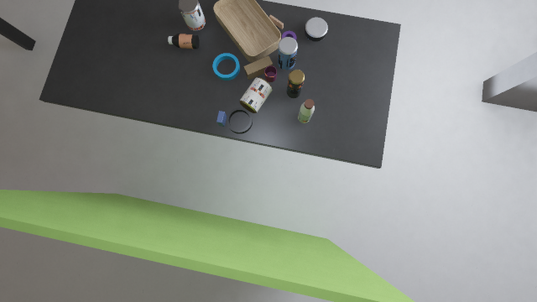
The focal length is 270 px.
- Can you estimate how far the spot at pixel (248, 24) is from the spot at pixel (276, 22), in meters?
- 0.110 m
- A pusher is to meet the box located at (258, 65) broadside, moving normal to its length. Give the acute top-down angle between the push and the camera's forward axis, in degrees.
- 25°
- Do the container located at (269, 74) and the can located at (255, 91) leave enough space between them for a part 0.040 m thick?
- no
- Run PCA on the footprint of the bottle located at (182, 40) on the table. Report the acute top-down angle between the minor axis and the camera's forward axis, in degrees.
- 5°
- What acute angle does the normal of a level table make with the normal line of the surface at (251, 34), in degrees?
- 0°
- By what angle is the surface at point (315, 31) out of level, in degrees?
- 2°
